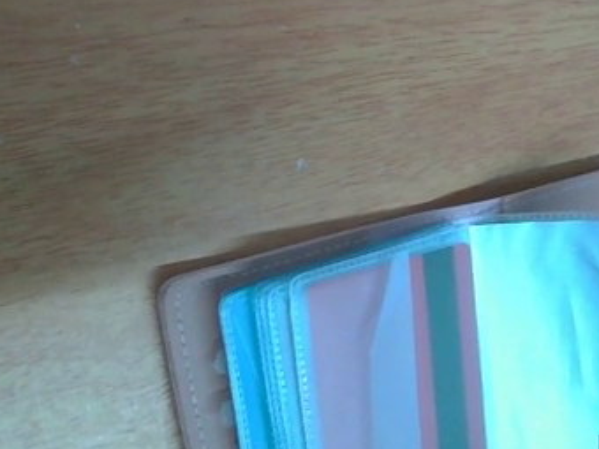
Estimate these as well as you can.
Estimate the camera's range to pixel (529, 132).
About 209 millimeters from the camera.
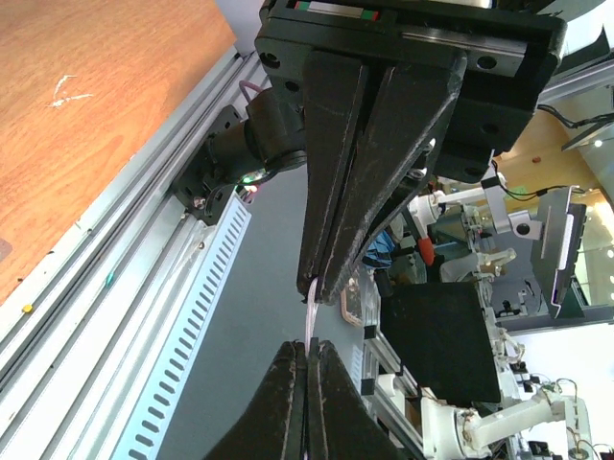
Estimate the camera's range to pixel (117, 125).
About 367 millimeters from the camera.
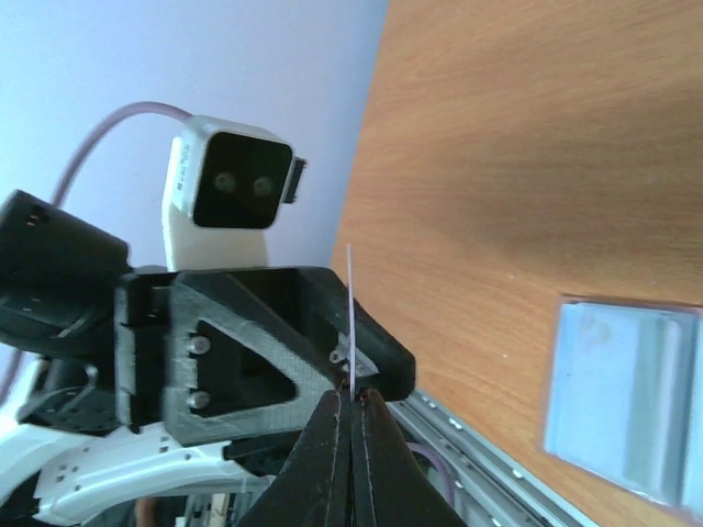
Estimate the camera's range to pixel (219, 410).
About 159 millimeters from the camera.
